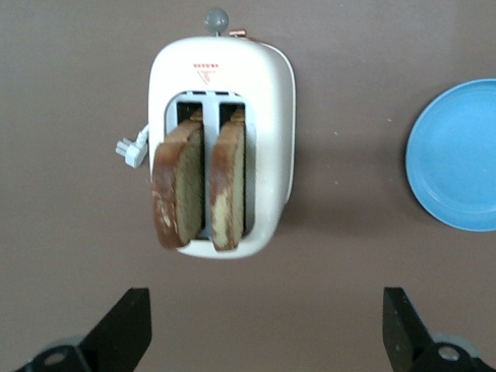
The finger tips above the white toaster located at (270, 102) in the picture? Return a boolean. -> False
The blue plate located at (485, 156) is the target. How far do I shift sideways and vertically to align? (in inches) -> Right by 10.3 inches, then up by 0.8 inches
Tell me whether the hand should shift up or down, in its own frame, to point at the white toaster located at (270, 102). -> Up
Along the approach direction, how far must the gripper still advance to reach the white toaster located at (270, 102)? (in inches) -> 8.5 inches
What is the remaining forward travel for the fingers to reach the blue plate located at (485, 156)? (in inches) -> 13.8 inches
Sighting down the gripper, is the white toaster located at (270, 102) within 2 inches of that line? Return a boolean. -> False
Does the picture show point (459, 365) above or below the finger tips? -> Below
